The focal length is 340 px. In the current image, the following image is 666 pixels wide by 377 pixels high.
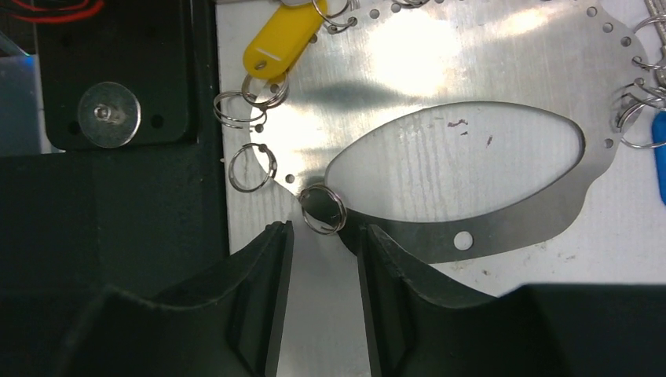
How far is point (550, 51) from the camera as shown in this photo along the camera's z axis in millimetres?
148

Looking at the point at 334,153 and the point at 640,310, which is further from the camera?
the point at 334,153

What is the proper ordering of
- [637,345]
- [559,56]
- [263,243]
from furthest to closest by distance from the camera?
[559,56] → [263,243] → [637,345]

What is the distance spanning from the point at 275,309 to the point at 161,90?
109 millimetres

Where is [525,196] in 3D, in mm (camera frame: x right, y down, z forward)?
(87, 4, 152)

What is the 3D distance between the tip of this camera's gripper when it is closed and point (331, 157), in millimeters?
33

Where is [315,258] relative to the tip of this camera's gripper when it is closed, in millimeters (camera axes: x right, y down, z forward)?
(-4, 14, 10)

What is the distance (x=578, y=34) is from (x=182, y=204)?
0.194 metres

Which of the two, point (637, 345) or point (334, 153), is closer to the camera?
point (637, 345)

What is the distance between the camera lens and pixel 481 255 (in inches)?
6.07

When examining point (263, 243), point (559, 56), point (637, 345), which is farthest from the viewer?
point (559, 56)

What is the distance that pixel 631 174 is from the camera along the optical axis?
149mm

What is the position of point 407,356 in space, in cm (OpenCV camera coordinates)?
(1.5, 3.2, 6.5)

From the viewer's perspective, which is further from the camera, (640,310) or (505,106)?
(505,106)

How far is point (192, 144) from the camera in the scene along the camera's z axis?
160 mm

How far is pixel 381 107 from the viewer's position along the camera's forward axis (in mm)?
154

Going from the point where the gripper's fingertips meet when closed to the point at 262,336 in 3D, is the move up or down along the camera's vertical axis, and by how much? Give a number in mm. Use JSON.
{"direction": "down", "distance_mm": 21}

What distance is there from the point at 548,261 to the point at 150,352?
0.165 metres

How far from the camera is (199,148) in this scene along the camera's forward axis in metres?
0.160

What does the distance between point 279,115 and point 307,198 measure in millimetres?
41

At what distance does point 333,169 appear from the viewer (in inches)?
6.19

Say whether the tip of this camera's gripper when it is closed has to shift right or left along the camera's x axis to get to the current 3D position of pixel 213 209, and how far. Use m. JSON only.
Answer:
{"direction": "left", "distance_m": 0.052}

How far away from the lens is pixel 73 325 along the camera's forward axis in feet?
0.101

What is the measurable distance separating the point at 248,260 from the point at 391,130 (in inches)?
3.54

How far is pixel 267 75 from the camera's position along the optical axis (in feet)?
0.493

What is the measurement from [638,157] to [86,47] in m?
0.252

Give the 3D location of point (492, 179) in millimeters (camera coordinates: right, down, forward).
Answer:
(73, -4, 153)
